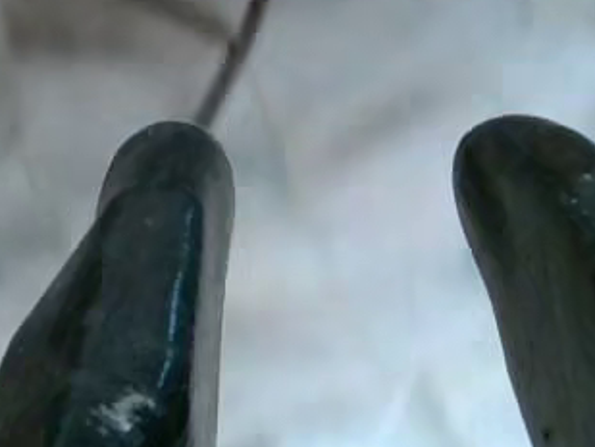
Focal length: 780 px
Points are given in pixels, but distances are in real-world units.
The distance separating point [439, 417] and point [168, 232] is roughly 81 cm.
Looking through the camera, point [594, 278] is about 7 cm away.
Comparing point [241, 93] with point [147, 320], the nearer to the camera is point [147, 320].
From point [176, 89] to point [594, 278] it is 98 cm.
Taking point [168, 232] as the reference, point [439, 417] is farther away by 77 cm.
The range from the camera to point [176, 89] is 101 cm.
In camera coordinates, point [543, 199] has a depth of 8 cm.
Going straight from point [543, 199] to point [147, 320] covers 4 cm.
